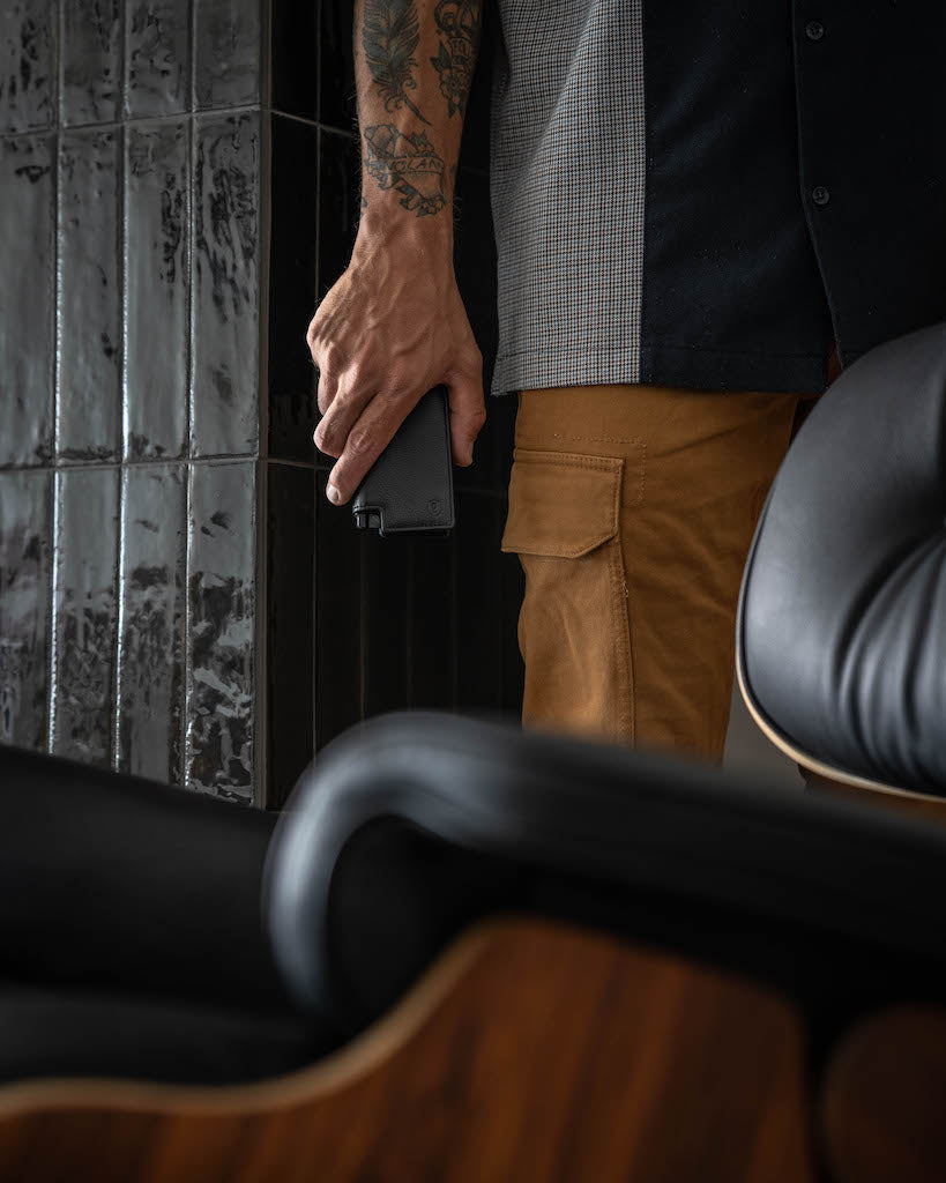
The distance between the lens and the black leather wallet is 116.6 cm.
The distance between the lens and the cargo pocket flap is 117.8 cm.
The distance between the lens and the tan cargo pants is 116.4 cm.
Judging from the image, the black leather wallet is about 10.6 cm long.
